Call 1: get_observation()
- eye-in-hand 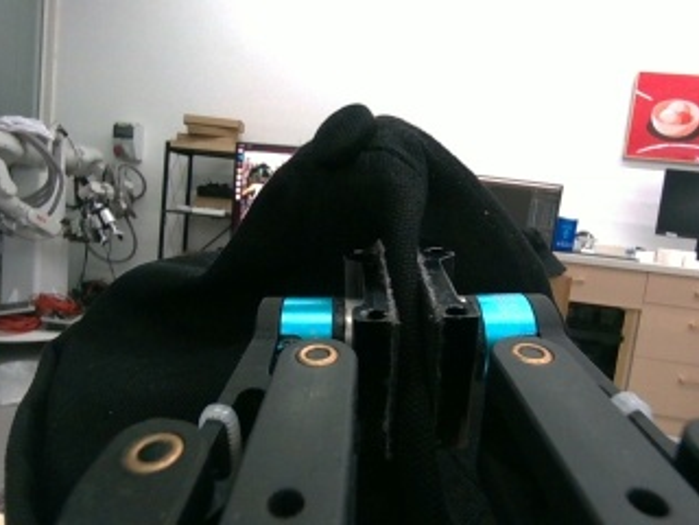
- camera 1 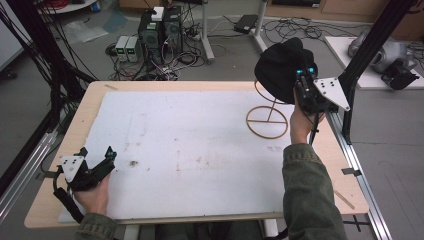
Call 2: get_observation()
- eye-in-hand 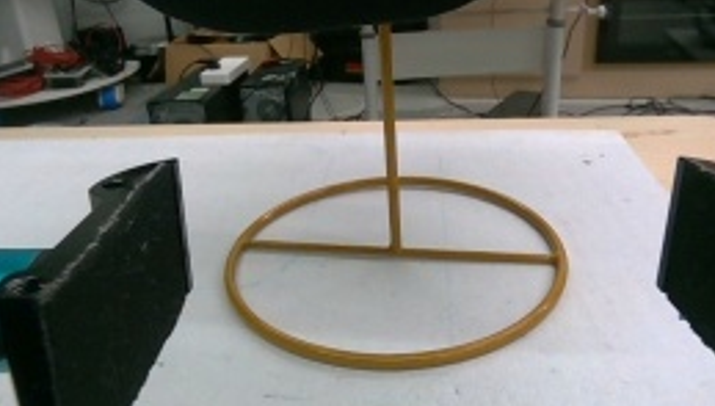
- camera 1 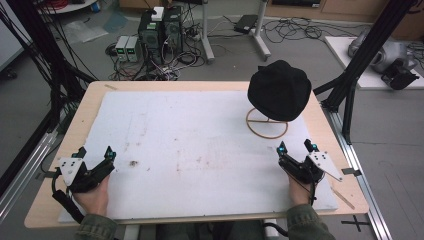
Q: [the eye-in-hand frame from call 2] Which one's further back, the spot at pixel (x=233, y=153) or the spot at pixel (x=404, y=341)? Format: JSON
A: {"answer": "spot at pixel (x=233, y=153)"}
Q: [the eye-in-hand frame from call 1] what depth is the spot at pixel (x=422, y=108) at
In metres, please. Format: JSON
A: {"answer_m": 2.85}
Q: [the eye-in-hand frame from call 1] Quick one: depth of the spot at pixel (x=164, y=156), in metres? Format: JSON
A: {"answer_m": 2.97}
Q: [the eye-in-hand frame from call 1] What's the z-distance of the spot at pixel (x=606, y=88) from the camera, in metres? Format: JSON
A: {"answer_m": 2.73}
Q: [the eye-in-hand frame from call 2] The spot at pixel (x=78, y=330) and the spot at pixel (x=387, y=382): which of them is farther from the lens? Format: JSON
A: {"answer": "spot at pixel (x=387, y=382)"}
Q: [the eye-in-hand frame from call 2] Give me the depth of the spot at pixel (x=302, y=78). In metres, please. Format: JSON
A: {"answer_m": 1.92}
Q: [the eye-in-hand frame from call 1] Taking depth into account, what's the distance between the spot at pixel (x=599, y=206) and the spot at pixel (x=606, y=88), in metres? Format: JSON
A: {"answer_m": 0.68}
